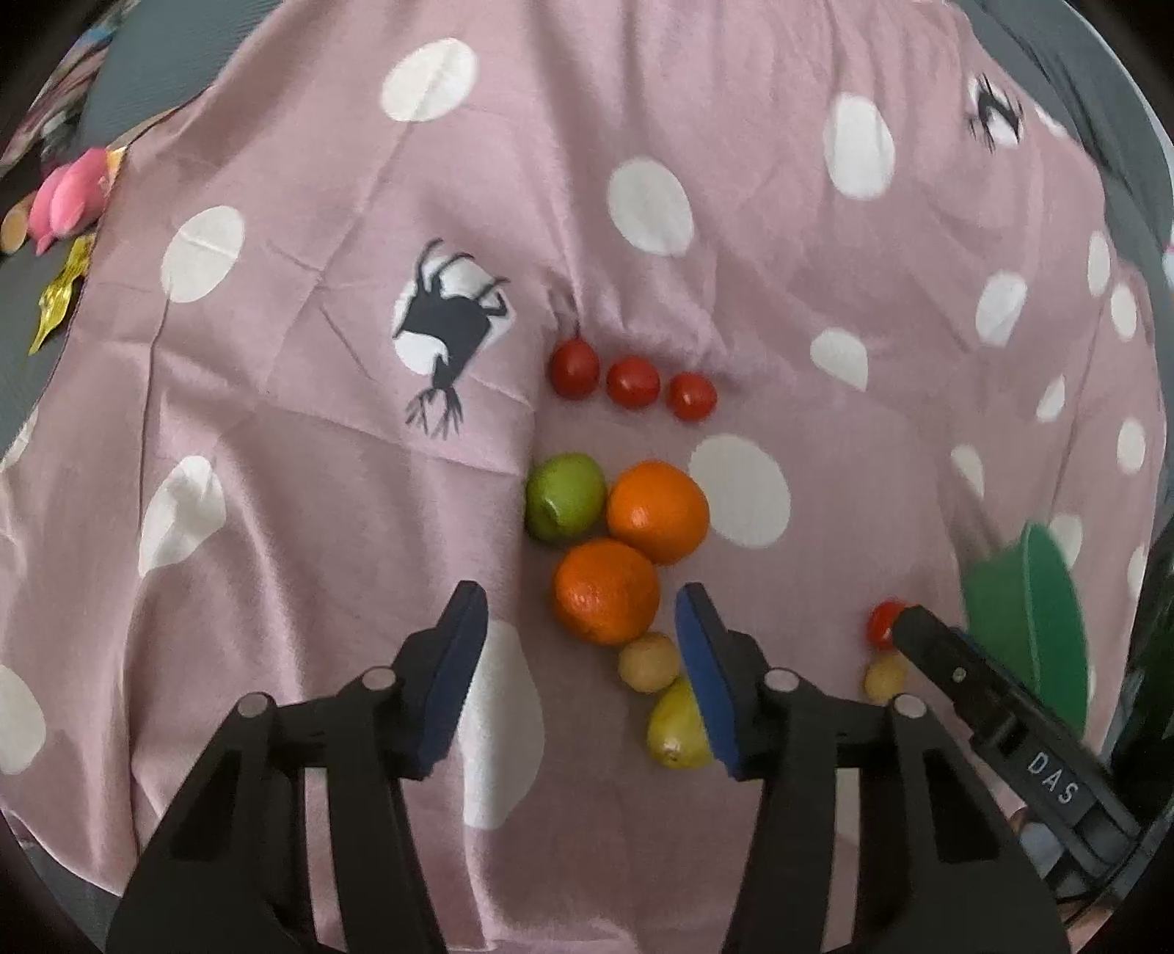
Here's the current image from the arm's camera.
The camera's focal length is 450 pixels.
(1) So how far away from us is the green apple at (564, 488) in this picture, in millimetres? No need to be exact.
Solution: It's roughly 175 millimetres from the lens.
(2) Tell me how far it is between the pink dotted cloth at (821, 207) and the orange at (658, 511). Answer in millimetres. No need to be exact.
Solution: Somewhere around 244 millimetres.
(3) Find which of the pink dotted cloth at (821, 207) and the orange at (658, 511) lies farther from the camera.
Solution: Farther: the pink dotted cloth
